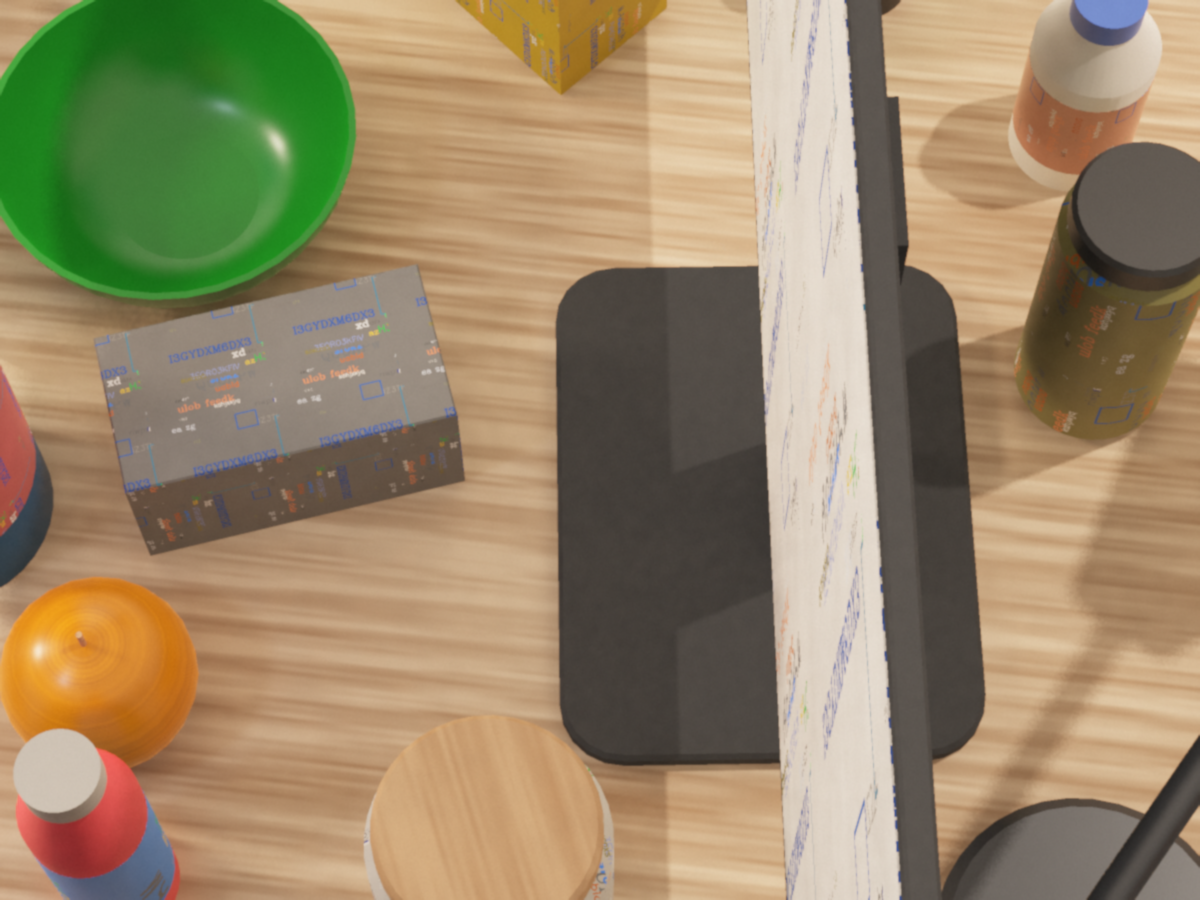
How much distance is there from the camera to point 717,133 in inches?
47.78

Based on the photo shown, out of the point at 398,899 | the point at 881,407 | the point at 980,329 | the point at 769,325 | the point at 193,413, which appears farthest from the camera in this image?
the point at 980,329

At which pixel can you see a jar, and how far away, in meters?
(1114,293), 1.035 meters

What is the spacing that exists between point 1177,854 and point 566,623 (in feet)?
0.839

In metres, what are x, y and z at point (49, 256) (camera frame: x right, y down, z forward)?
(-0.229, -0.080, 1.144)

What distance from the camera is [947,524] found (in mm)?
1127

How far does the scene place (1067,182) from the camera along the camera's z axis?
119.5 cm

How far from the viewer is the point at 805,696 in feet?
2.866

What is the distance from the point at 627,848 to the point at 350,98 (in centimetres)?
33.3

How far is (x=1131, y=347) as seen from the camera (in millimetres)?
1067

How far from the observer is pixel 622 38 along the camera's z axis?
1227mm

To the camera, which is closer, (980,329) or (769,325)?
(769,325)

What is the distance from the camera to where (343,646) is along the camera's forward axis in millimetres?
1116

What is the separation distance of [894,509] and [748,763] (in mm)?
463

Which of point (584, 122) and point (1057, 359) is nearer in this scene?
point (1057, 359)

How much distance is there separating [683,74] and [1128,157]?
25.5 cm

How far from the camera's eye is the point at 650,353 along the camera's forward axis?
1.159 meters

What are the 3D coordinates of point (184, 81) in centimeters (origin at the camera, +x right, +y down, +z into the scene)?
(-18.2, -16.2, 120.9)
